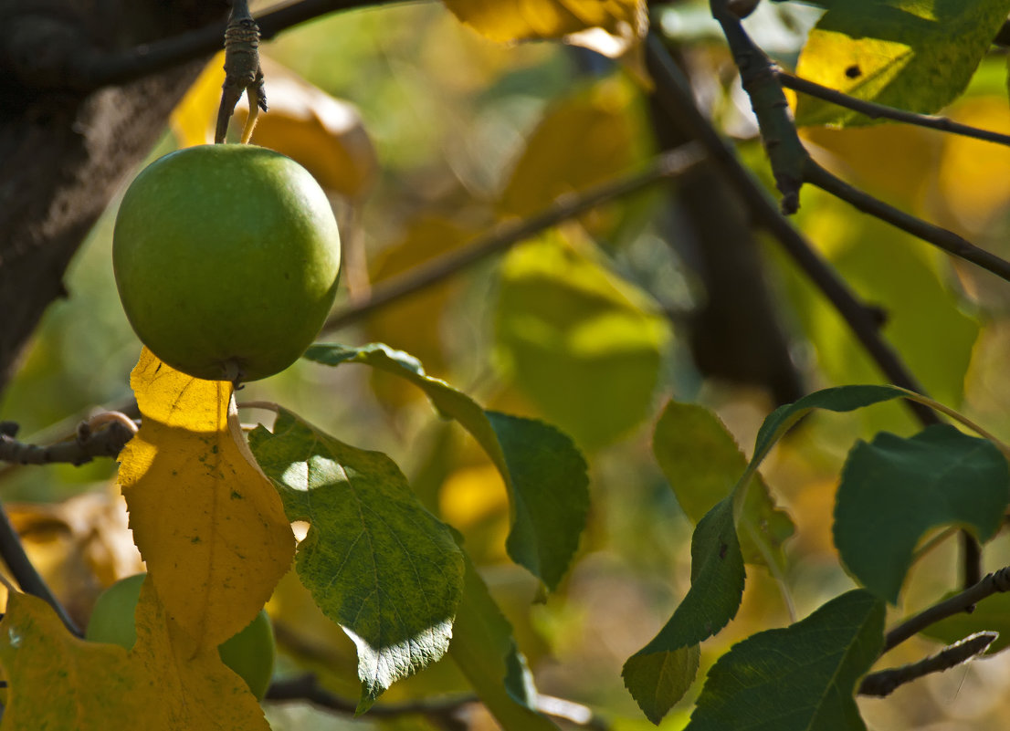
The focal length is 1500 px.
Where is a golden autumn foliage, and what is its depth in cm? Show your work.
Position in the image: (201, 506)
Opposite edges: (152, 354), (235, 633)
Size in pixels = sqrt((235 - 152)**2 + (633 - 354)**2) = 291 px
Real size ~ 8.8 cm
Distance = focal length * real size / size in pixels = 1500 * 8.8 / 291 = 45.4 cm
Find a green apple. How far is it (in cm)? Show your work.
Position in the image: (226, 259)
Opposite edges: (201, 146), (251, 379)
Size in pixels = sqrt((251 - 201)**2 + (379 - 146)**2) = 238 px
Real size ~ 6.6 cm
Distance = focal length * real size / size in pixels = 1500 * 6.6 / 238 = 41.6 cm
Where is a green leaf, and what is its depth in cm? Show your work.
Position in the image: (722, 561)
Opposite edges: (637, 701), (825, 389)
Size in pixels = sqrt((825 - 637)**2 + (701 - 389)**2) = 364 px
Real size ~ 10.2 cm
Distance = focal length * real size / size in pixels = 1500 * 10.2 / 364 = 42.0 cm
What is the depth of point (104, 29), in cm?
56.5
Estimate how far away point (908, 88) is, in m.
0.491
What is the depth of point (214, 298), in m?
0.407
